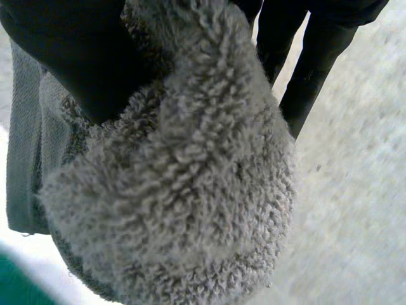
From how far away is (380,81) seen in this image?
0.493 meters

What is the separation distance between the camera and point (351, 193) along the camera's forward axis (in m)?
0.465

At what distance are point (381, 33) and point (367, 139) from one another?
224mm

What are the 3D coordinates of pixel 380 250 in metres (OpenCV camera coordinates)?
(0.330, 0.183, 0.454)

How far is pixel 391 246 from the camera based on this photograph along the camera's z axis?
1.495 feet

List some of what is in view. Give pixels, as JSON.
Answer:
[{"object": "grey fluffy towel", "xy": [184, 191]}]

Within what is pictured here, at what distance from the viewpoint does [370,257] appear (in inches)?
17.80

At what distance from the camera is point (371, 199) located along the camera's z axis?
46.5 cm

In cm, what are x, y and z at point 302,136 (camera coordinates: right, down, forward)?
(19.4, -2.6, 47.5)

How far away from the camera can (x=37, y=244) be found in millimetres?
294

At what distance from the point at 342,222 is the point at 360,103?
232 millimetres

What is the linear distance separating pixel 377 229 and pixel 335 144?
6.79 inches

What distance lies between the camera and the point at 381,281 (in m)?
0.448

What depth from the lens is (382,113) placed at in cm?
48.6

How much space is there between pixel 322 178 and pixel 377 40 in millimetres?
308
